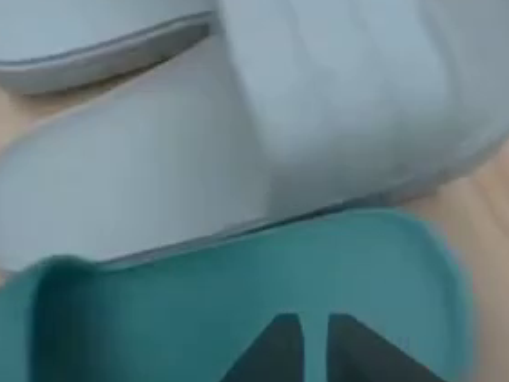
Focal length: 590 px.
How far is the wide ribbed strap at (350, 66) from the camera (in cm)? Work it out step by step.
Actual size ~ 7.0 cm
Edges: (247, 99), (436, 39)
Apparent size = sqrt((436 - 247)**2 + (99 - 39)**2) = 198 px
Distance from the camera = focal length * actual size / apparent size = 590 * 7.0 / 198 = 20.9 cm
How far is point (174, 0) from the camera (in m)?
0.272
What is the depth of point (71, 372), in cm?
21.2
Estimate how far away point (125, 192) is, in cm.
24.2
